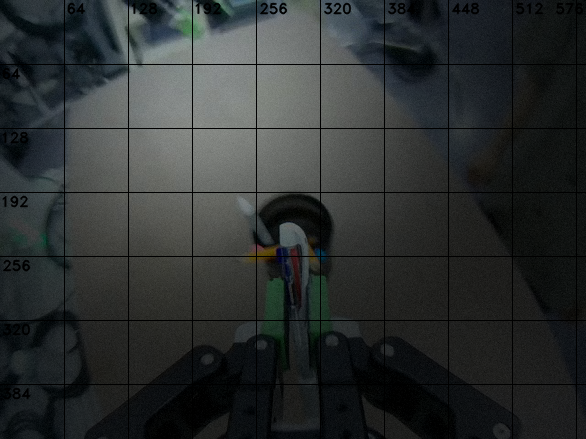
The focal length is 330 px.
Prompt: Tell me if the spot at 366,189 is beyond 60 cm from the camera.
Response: nope

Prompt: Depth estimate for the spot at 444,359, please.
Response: 34.0 cm

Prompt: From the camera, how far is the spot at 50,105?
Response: 194.5 cm

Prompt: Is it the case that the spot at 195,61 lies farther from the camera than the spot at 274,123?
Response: yep

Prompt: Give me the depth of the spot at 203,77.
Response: 57.8 cm

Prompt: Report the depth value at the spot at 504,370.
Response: 32.2 cm

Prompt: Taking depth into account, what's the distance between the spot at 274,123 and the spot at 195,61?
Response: 26.2 cm

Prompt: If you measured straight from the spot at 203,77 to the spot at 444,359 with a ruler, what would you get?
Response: 61.3 cm

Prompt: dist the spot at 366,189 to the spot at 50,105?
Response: 262.7 cm

